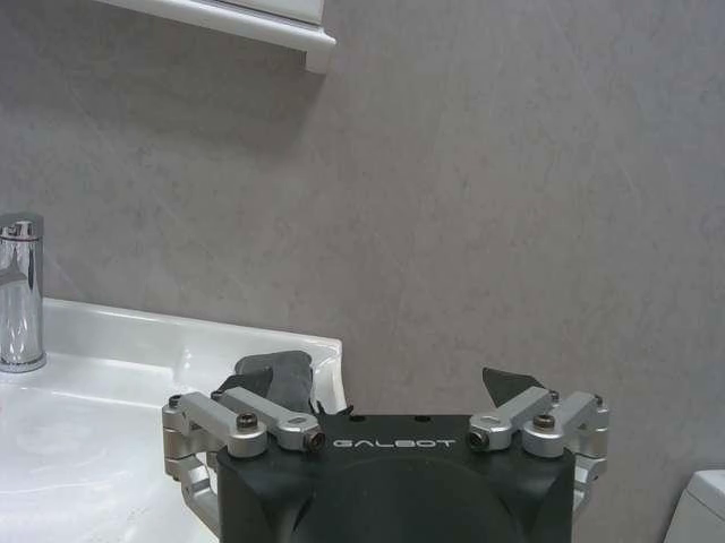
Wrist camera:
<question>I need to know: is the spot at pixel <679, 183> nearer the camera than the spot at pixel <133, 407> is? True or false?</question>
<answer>false</answer>
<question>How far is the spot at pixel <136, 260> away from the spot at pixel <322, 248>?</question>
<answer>Approximately 25.7 cm.</answer>
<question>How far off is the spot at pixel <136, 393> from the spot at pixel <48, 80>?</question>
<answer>I'd say 40.7 cm.</answer>
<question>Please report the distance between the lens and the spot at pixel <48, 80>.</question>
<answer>54.7 cm from the camera.</answer>
